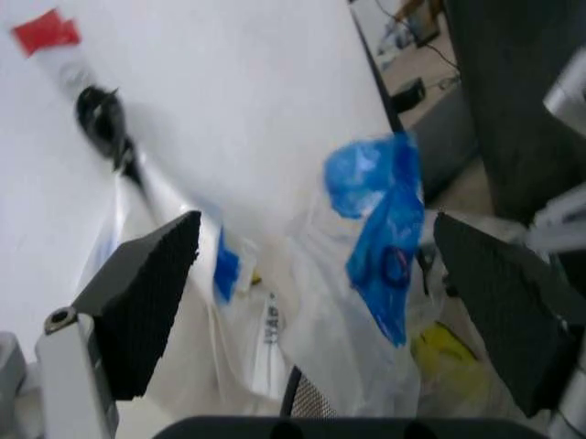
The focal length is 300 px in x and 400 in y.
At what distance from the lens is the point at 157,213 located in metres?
0.369

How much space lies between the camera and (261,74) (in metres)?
0.496

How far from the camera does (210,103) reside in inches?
17.56

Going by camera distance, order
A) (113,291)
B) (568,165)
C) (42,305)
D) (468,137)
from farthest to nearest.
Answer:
1. (468,137)
2. (568,165)
3. (42,305)
4. (113,291)

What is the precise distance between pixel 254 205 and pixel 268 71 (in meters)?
0.175

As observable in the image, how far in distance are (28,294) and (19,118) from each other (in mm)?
147

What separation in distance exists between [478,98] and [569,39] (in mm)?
151

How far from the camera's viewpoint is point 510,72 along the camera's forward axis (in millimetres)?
578

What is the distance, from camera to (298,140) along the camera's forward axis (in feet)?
1.764

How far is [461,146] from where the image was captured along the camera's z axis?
3.276ft

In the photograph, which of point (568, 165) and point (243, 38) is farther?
point (568, 165)

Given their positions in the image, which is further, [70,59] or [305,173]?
[305,173]

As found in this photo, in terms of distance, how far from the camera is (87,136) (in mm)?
344

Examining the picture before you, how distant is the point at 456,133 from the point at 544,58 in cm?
55.1

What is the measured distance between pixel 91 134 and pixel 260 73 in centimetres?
26.2

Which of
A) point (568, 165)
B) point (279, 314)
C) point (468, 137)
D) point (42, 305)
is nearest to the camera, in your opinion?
point (42, 305)

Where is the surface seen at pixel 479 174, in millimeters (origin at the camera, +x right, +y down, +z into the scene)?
(601, -122, 944)

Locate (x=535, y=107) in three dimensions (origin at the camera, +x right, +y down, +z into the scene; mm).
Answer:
(480, -174, 580)

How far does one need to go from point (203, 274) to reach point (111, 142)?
16.4 centimetres

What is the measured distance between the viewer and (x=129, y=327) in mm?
78

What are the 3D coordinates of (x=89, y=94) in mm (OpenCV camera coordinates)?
(-232, -112, 337)

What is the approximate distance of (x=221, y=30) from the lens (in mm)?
458

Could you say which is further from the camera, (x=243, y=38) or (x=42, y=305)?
(x=243, y=38)
